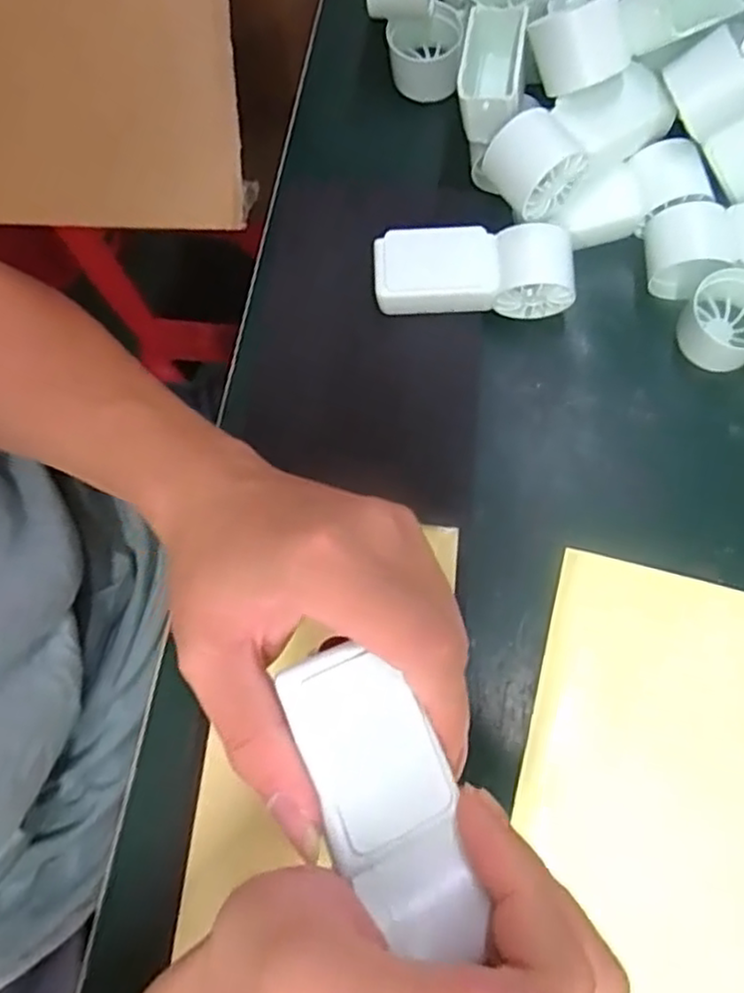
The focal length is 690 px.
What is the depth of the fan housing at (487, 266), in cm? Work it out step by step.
Opposite edges: (373, 272), (573, 272)
Real size ≈ 9.7 cm
Size in pixels = 573 − 373 = 200 px
Depth = focal length × real size ÷ size in pixels = 690 × 9.7 ÷ 200 = 33.5 cm
